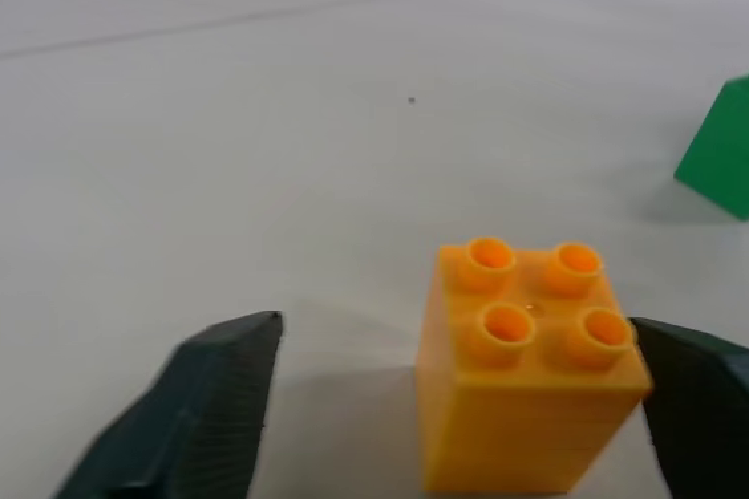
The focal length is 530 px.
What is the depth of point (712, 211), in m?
0.171
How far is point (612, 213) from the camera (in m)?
0.165
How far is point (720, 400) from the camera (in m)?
0.073
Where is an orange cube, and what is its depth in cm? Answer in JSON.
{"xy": [531, 369], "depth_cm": 7.7}
